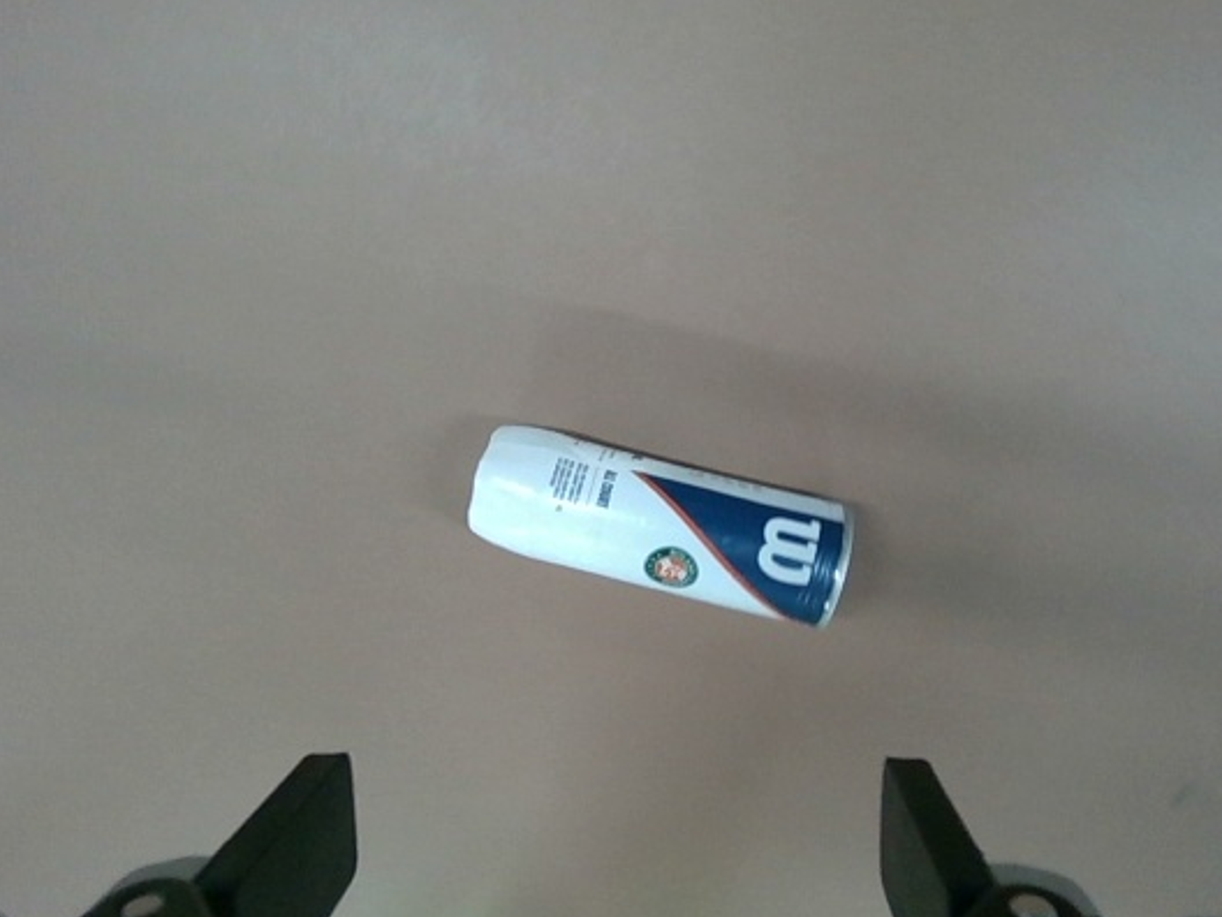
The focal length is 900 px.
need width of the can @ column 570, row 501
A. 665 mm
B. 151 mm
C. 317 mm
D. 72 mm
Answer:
D
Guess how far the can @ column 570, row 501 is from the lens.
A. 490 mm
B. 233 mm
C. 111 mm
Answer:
A
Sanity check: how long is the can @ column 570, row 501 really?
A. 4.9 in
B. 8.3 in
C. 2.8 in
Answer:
B
